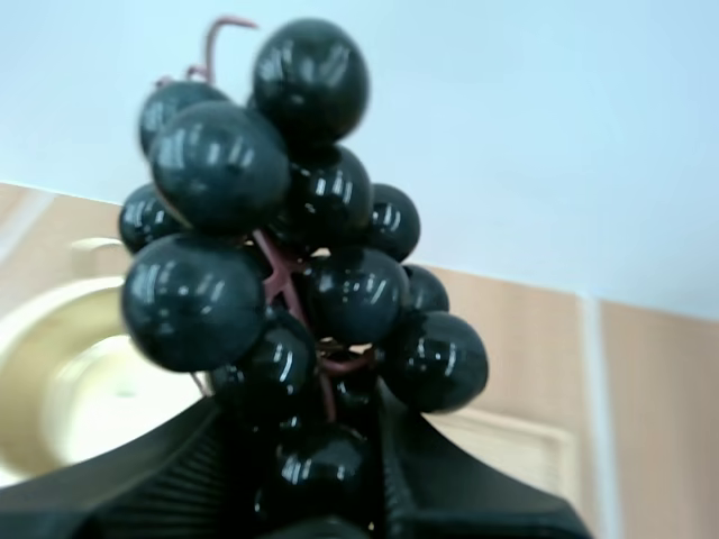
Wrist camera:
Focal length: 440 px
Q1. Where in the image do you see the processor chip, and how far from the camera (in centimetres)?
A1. No processor chip in view, so I can't say.

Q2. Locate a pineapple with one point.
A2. I don't see the pineapple anywhere in the frame.

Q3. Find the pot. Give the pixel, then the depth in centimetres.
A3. (67, 382), 31.2 cm

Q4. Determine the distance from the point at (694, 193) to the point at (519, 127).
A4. 14.2 cm.

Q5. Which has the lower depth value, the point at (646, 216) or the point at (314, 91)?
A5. The point at (314, 91).

